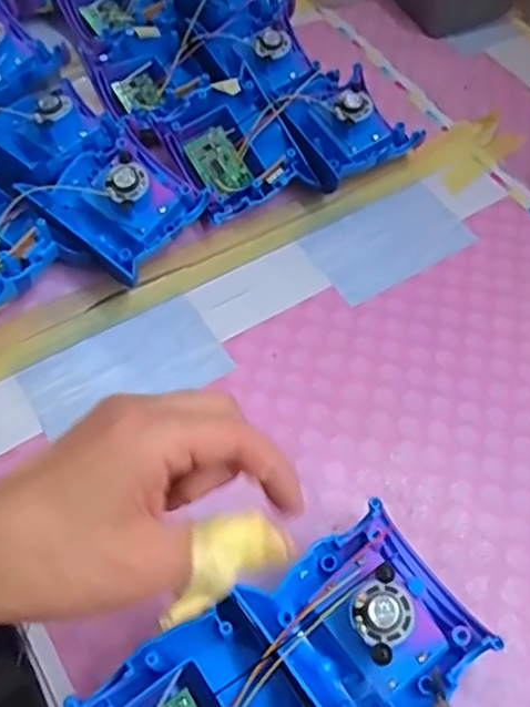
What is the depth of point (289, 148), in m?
0.426
